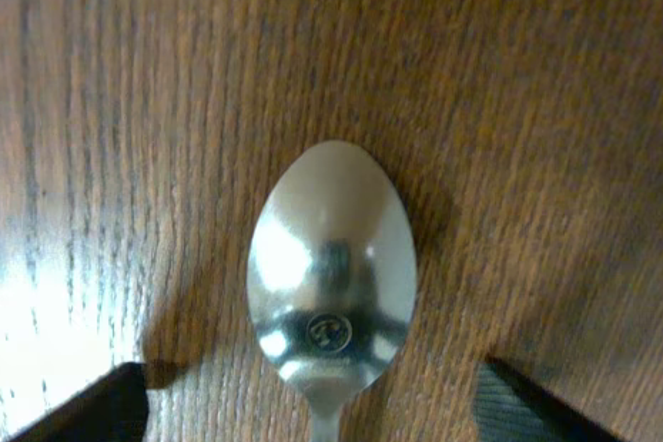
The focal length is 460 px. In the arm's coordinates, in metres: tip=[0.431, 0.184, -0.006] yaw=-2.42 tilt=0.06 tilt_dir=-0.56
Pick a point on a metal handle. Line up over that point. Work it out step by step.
Metal handle: at (328, 435)
Where the gripper would land: (310, 385)
Gap right in the image ~ 0.004 m
Gap up in the image ~ 0.000 m
Image right, in the arm's axes = (cos(yaw), sin(yaw)) = (cos(-2.42), sin(-2.42)) = (-0.751, -0.661)
Image up, in the arm's axes = (-sin(yaw), cos(yaw)) = (0.661, -0.751)
Move = gap right * image right + gap up * image up = 0.004 * (-0.751, -0.661) + 0.000 * (0.661, -0.751) = (-0.003, -0.003) m
New position = tip + move = (0.431, 0.184) + (-0.003, -0.003) = (0.428, 0.181) m
Distance to move = sqrt((-0.003)**2 + (-0.003)**2) = 0.004 m
Lined up already (within 0.02 m)? 0.004 < 0.02, so yes
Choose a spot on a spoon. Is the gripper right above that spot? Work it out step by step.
Spoon: at (331, 263)
Where the gripper would land: (310, 385)
Gap right in the image ~ 0.003 m
Gap up in the image ~ 0.034 m
Image right, in the arm's axes = (cos(yaw), sin(yaw)) = (cos(-2.42), sin(-2.42)) = (-0.751, -0.661)
Image up, in the arm's axes = (-sin(yaw), cos(yaw)) = (0.661, -0.751)
Move = gap right * image right + gap up * image up = 0.003 * (-0.751, -0.661) + 0.034 * (0.661, -0.751) = (0.020, -0.028) m
New position = tip + move = (0.431, 0.184) + (0.020, -0.028) = (0.451, 0.156) m
Distance to move = sqrt(0.020**2 + (-0.028)**2) = 0.034 m
Lined up (within 0.02 m)? 0.034 >= 0.02, so no
